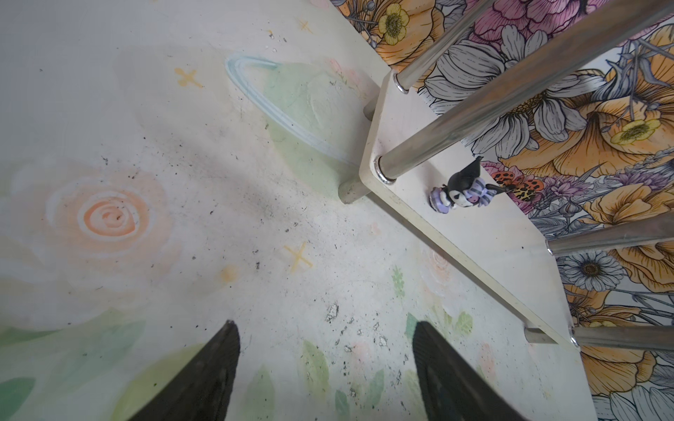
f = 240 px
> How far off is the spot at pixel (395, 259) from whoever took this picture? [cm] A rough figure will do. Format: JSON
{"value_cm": 30}
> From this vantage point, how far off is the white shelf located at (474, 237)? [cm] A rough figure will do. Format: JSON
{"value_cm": 30}
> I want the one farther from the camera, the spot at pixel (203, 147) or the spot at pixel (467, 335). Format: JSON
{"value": "spot at pixel (467, 335)"}
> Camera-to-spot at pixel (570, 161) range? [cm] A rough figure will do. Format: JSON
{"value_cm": 57}
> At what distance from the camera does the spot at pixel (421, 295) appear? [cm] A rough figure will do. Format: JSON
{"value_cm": 31}
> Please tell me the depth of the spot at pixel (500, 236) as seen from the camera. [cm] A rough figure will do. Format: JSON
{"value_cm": 36}
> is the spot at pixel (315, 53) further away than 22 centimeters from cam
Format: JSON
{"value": true}
